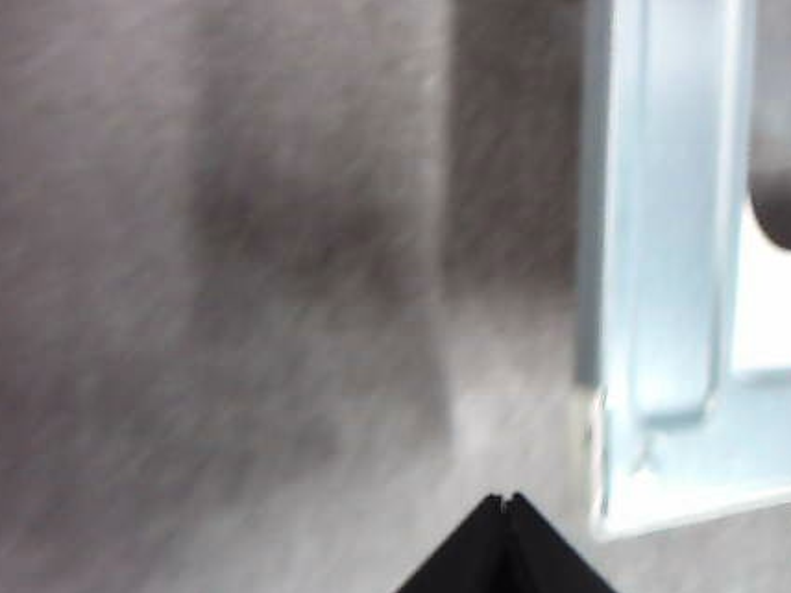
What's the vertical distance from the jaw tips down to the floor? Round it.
The drop is 3cm.
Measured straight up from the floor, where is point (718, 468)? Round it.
Its height is 5cm.
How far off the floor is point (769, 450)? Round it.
Its height is 5cm.
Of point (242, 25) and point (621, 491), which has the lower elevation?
It's point (242, 25).
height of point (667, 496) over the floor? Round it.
Its height is 5cm.
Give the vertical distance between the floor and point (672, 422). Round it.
Its height is 5cm.
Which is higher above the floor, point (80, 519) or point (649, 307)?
It's point (649, 307).
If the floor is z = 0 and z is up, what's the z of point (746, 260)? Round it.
Its height is 4cm.
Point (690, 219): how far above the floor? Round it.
Its height is 4cm.
